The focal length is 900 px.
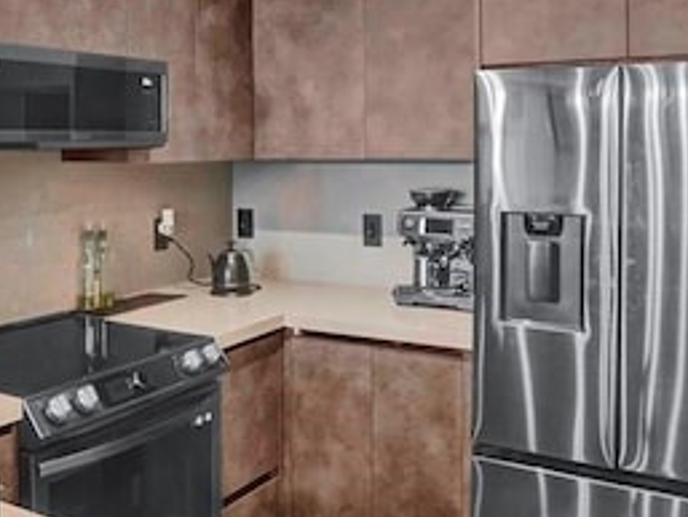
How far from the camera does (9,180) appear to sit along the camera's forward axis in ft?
9.09

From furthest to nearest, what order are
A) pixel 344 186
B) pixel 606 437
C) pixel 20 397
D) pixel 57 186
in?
1. pixel 344 186
2. pixel 57 186
3. pixel 606 437
4. pixel 20 397

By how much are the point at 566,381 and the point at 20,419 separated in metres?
1.37

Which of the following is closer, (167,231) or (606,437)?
(606,437)

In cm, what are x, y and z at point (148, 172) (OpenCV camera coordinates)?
(-75, -33, 335)

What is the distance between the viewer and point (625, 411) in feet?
7.86

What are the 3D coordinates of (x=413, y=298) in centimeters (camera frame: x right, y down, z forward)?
(23, 13, 325)

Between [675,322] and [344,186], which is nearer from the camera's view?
[675,322]

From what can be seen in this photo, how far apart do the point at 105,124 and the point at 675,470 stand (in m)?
1.74

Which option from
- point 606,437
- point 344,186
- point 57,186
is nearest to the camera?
point 606,437

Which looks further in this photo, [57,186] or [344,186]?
[344,186]

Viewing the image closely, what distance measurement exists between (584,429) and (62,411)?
1.31 m

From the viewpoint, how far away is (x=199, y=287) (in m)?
3.50

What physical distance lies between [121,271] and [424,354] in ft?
3.76

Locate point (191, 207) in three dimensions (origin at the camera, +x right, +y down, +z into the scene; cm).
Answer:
(-62, -21, 361)

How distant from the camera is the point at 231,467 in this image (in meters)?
2.83

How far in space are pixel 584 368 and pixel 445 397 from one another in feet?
1.73

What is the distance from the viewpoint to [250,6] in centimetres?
335

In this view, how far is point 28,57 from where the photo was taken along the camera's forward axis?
2.23 meters

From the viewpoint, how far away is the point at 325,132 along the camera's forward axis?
3.26 m

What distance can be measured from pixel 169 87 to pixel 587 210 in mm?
1375

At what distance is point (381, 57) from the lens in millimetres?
3126

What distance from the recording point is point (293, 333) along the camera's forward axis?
3067 mm
